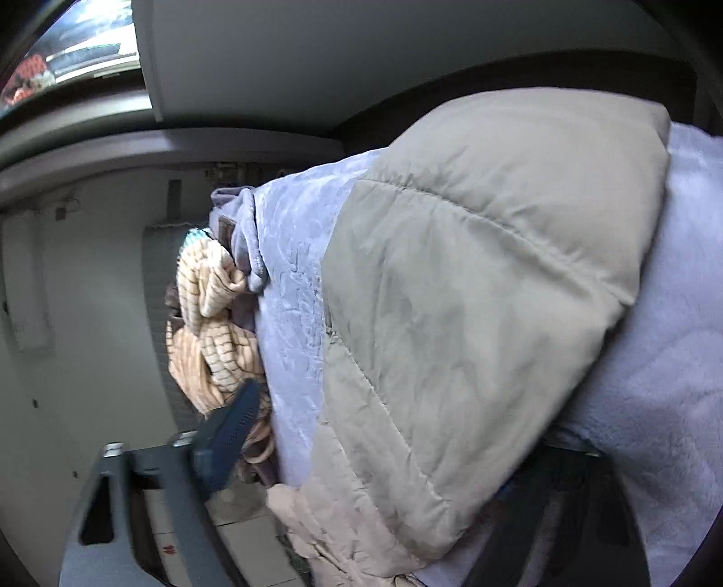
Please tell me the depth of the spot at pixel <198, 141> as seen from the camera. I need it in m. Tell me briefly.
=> Roughly 0.852 meters.
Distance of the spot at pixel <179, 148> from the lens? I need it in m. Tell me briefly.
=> Somewhere near 0.826 meters.
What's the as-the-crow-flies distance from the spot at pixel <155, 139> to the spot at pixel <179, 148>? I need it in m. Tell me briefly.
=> Around 0.139 meters.
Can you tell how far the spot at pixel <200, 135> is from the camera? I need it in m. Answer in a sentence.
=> It's roughly 0.850 meters from the lens.
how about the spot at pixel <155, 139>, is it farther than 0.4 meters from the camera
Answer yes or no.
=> yes
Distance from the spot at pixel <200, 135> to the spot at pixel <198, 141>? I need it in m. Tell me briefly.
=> About 0.026 meters apart.
